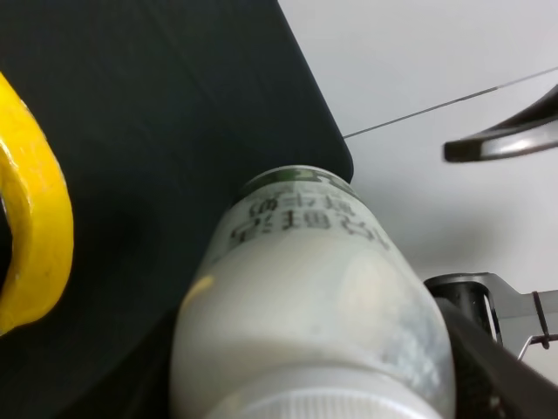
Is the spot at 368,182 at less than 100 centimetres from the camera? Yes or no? Yes
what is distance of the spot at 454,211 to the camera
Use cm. 66.9
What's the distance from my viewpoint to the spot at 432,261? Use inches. 29.0
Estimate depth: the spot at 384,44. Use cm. 54.9
